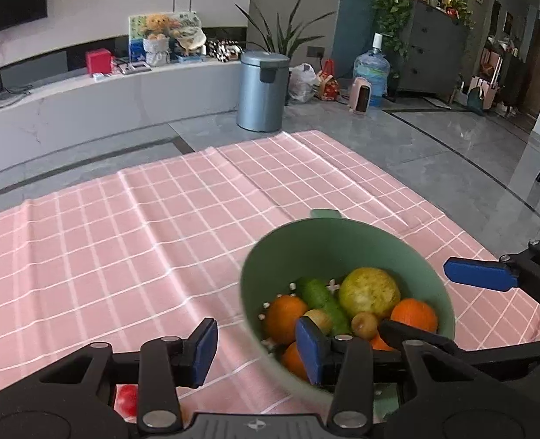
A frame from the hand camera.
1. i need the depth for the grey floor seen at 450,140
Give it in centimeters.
Roughly 206.9 centimeters from the viewpoint.
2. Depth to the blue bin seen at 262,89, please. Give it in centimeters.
Looks like 151.0 centimeters.
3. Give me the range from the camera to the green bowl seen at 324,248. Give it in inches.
13.7 inches from the camera.
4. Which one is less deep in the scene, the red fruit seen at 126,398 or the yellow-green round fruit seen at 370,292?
The red fruit is closest.
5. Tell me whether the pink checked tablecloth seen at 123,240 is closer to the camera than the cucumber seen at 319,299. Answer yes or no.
no
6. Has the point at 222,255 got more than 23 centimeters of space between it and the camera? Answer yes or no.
yes
